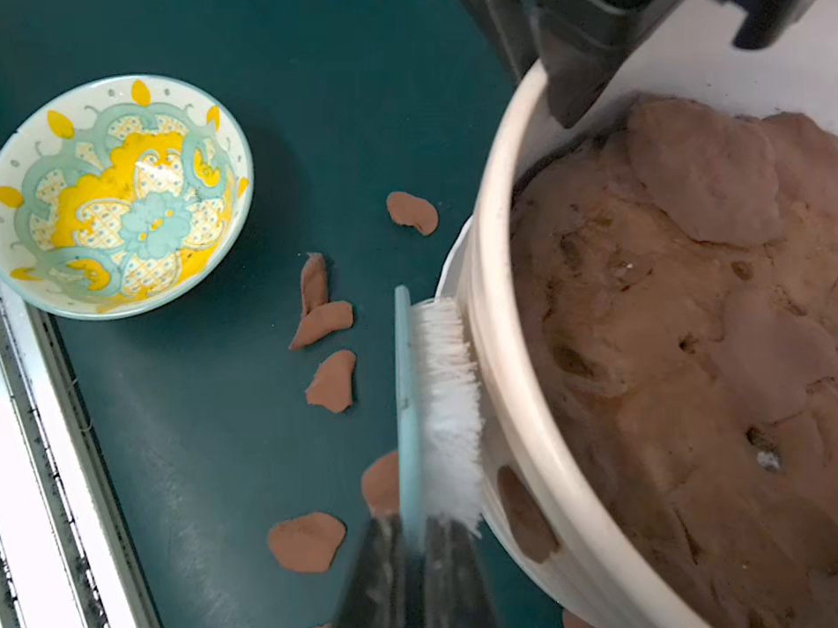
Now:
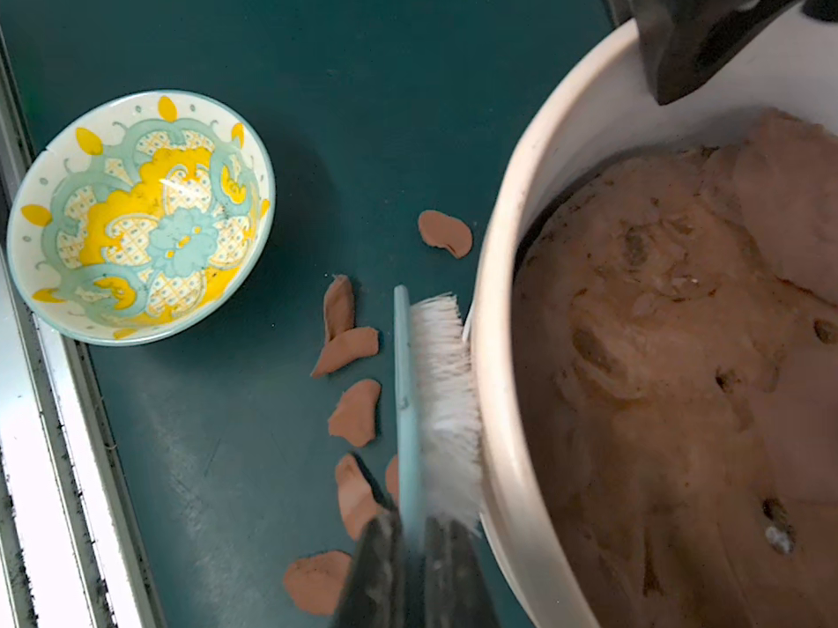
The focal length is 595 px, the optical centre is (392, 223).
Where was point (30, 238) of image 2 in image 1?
[3, 219]
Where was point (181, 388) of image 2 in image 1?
[157, 365]
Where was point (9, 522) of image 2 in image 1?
out of view
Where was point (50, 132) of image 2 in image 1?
[18, 116]
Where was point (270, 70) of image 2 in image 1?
[236, 59]
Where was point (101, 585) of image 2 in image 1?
[82, 562]
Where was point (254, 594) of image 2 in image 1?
[238, 557]
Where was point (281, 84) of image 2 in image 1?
[247, 73]
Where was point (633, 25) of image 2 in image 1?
moved
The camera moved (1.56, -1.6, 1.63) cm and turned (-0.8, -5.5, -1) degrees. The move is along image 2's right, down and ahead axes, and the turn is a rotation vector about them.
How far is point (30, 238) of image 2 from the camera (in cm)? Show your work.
Match in image 1: (3, 219)
Lens distortion: small
Corrected for the turn = (3, 219) rotated by (0.8, 5.5, 1) degrees = (80, 205)
Shift in x = 80 - 30 = 50 px
Pixels from centre = 80 - 392 = -312 px
Depth = (focal length * move right - pixels from centre * move ahead) / shift = (595 * 1.56 - (-312) * 1.63) / 50 = (928.2 - (-508.56)) / 50 = 1436.76 / 50 = 28.7 cm
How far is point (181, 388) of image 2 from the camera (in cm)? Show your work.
Match in image 1: (157, 365)
Lens distortion: small, but non-square pixels can throw off triangulation
Depth by eye ≈ 30.7 cm
